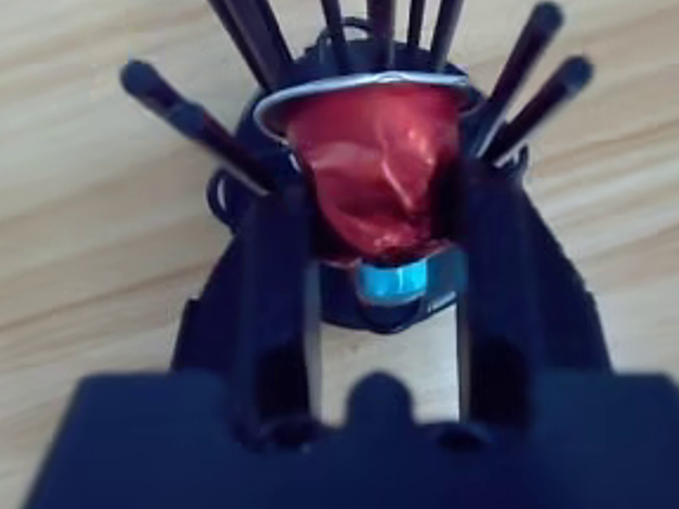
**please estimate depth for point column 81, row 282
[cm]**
28 cm

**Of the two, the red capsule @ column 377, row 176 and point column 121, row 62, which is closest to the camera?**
the red capsule @ column 377, row 176

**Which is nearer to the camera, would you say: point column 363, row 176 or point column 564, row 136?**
point column 363, row 176

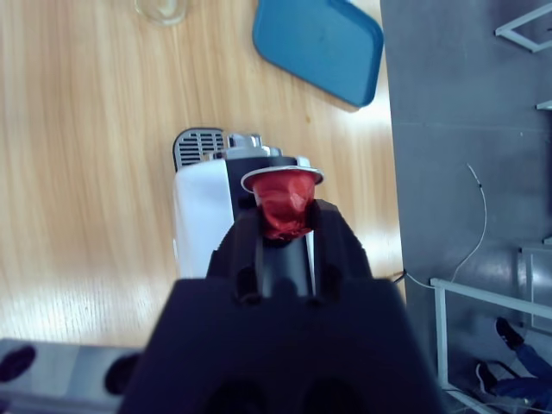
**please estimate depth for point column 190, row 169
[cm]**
16 cm

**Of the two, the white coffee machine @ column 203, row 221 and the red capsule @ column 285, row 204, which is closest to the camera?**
the red capsule

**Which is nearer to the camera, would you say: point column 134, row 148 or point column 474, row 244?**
point column 134, row 148

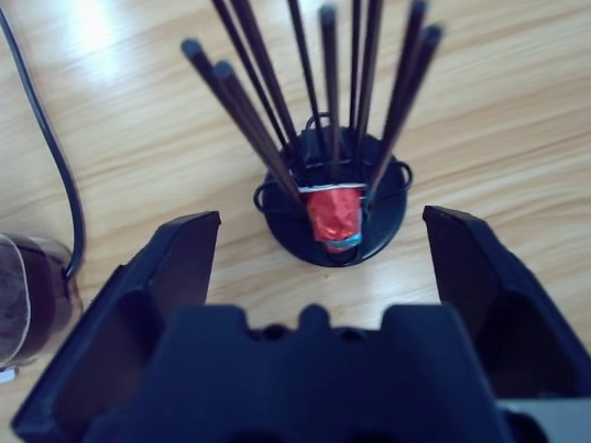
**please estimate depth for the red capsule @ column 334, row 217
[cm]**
15 cm

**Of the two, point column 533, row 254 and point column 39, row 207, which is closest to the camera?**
point column 533, row 254

